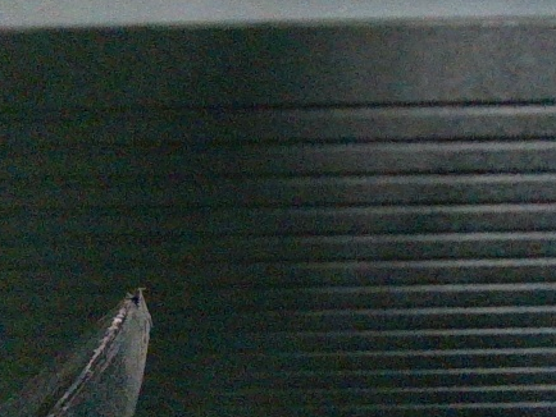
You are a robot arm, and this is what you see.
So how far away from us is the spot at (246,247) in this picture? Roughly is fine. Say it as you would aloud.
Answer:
Thirty-four centimetres.
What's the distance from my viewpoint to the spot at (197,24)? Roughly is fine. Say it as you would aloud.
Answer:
Twenty-seven centimetres.
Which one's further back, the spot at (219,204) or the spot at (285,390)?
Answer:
The spot at (285,390).
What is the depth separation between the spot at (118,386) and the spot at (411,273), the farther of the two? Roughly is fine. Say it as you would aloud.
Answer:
Twenty-six centimetres.
